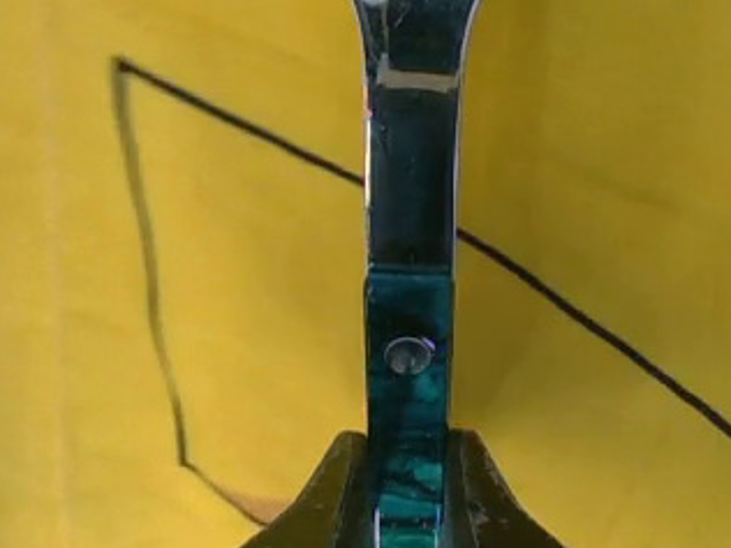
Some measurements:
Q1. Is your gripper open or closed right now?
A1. It looks closed around the object between its fingers.

Q2. camera to the spot at (x=415, y=33) distance pls
Reply in plain English.
A2. Its depth is about 10.1 cm.

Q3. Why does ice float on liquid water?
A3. Ice floats because water expands as it freezes, making ice less dense than liquid water.

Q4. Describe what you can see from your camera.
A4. A shiny metal utensil with a teal handle and a small round rivet runs down the middle of the view, between two dark gripper fingers at the bottom. Behind it is a yellow surface with dark lines drawn across it.

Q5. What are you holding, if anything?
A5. A shiny utensil with a teal handle

